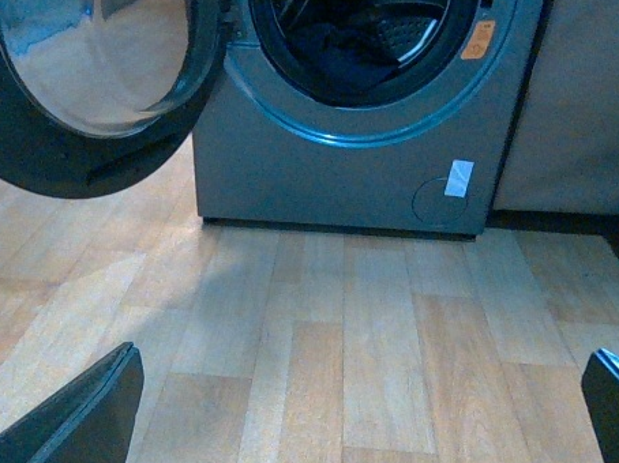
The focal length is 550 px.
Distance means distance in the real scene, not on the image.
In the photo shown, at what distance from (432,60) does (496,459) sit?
0.662 meters

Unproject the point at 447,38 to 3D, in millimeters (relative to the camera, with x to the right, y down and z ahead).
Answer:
(240, -333, 960)

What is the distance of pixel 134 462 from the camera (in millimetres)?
688

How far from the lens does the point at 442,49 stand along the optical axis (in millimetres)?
963

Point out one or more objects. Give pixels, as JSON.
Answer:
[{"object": "machine", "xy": [336, 173]}]

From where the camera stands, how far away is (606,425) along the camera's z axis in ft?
0.304

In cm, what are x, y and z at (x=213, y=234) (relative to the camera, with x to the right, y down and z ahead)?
(-20.7, 0.8, 117.4)

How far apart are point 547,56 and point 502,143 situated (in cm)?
16.6

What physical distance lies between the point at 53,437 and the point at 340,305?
0.937 metres

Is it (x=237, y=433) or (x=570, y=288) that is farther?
(x=570, y=288)

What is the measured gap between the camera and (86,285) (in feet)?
3.300

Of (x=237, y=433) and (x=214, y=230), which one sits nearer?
(x=237, y=433)

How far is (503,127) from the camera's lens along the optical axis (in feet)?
3.350

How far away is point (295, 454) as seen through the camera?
2.364 ft

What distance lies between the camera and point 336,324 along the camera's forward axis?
0.956 meters

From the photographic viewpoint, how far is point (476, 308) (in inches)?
39.89

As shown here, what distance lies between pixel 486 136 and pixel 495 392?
0.473m
